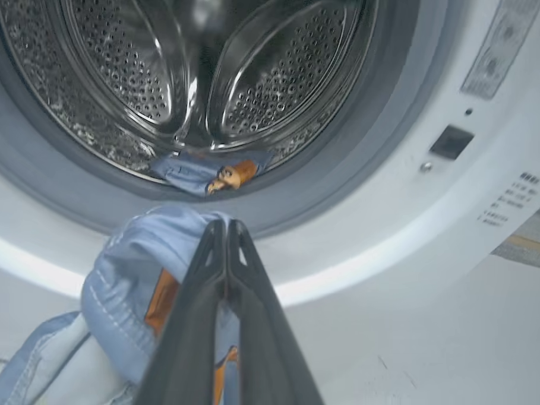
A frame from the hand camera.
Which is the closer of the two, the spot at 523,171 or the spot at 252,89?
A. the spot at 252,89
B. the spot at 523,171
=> B
